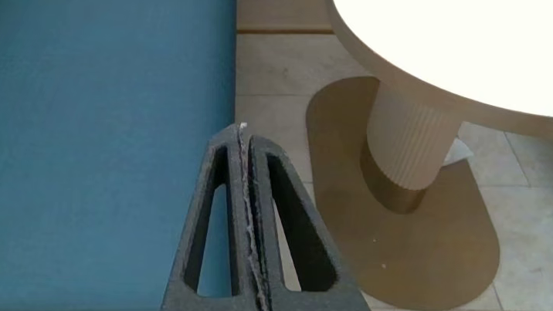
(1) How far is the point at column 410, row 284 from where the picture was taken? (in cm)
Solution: 111.2cm
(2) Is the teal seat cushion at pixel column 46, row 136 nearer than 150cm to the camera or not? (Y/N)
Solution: Y
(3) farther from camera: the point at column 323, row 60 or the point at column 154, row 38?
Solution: the point at column 323, row 60
